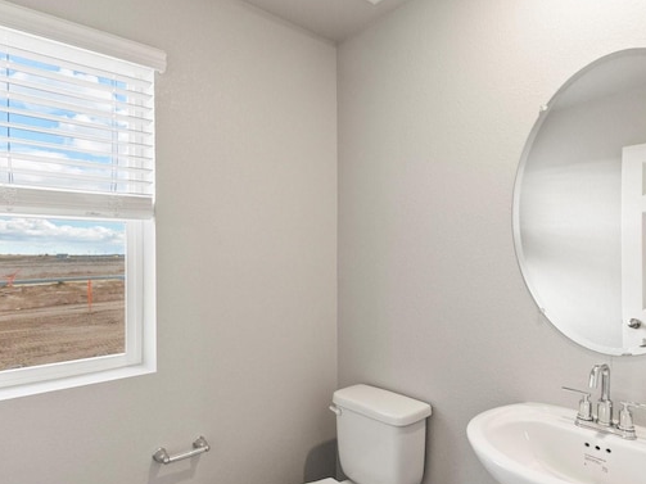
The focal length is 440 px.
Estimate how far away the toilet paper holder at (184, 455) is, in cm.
171.3
